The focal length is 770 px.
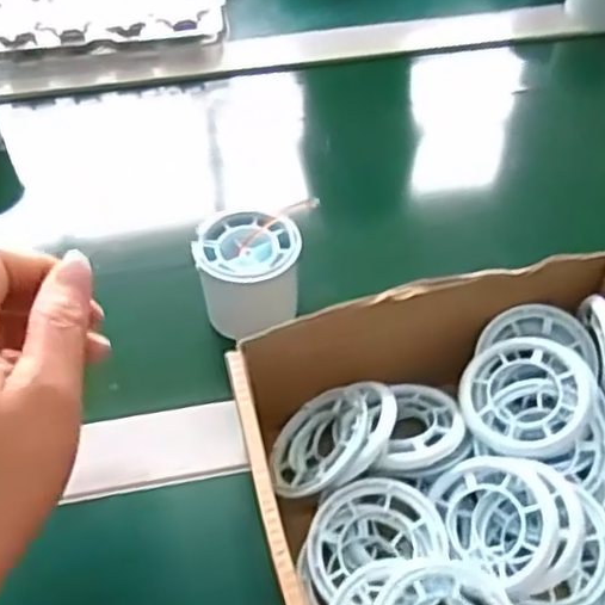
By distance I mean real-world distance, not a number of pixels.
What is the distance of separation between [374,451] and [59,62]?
0.43m

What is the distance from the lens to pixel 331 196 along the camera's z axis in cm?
116.6

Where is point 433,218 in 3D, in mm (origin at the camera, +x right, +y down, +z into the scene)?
(194, -122, 1143)

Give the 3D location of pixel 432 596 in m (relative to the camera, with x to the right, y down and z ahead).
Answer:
(0.052, 0.117, 0.302)

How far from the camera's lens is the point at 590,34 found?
2.194ft

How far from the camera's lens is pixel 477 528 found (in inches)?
12.90

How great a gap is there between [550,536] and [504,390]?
0.07 metres

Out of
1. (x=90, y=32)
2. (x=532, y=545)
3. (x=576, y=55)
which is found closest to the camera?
(x=532, y=545)

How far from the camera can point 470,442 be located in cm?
34.6

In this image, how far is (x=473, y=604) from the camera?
30.1 centimetres

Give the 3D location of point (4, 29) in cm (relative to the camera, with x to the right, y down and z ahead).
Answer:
(-22.2, -20.3, 58.8)

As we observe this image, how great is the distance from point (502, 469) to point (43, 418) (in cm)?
18.8

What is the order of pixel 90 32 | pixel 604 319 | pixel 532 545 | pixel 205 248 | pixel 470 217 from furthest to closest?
pixel 470 217, pixel 90 32, pixel 205 248, pixel 604 319, pixel 532 545

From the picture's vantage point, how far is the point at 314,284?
3.984 ft

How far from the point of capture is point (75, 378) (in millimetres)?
283

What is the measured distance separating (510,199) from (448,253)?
0.408 feet

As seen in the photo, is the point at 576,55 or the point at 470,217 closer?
the point at 576,55

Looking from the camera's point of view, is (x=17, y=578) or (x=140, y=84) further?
(x=140, y=84)

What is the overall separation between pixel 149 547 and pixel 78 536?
1.61 inches

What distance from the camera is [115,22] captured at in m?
0.60

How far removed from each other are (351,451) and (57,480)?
0.12 metres

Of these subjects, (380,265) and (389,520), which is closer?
(389,520)

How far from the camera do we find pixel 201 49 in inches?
24.38
